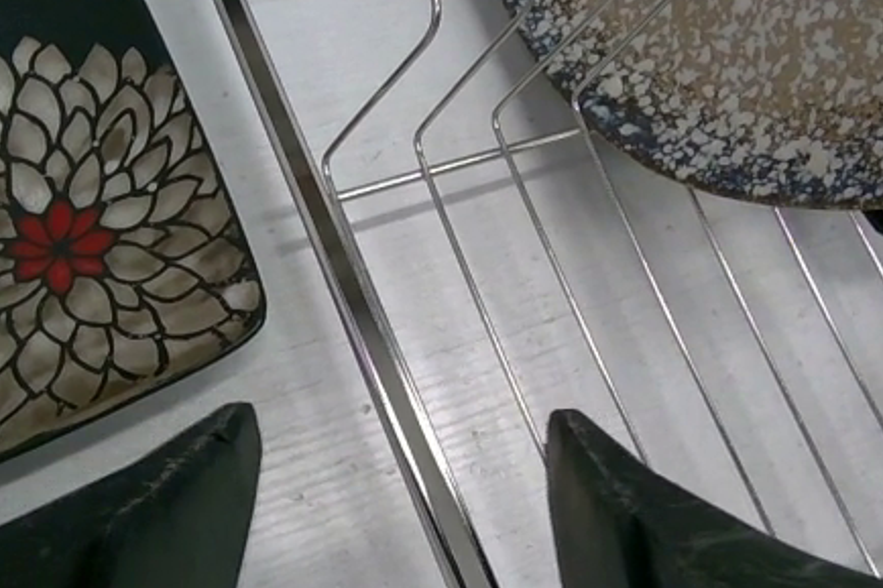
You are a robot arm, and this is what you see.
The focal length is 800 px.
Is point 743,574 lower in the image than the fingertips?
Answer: yes
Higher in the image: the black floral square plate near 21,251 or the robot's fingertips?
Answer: the black floral square plate near 21,251
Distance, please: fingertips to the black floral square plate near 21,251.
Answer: around 14.9 centimetres
